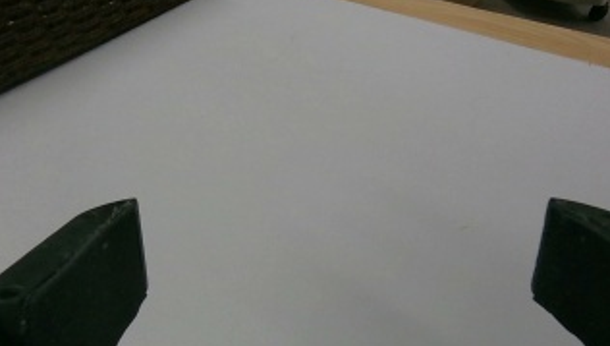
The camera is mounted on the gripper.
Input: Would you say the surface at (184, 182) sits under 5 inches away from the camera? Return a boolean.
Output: False
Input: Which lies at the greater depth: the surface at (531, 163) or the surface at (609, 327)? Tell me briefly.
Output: Farther: the surface at (531, 163)
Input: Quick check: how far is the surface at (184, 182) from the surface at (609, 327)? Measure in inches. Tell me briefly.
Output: Approximately 10 inches.
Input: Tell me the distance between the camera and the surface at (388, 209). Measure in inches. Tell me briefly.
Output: Roughly 10 inches from the viewpoint.
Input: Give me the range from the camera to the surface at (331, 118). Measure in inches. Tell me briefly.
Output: Estimated at 13 inches.
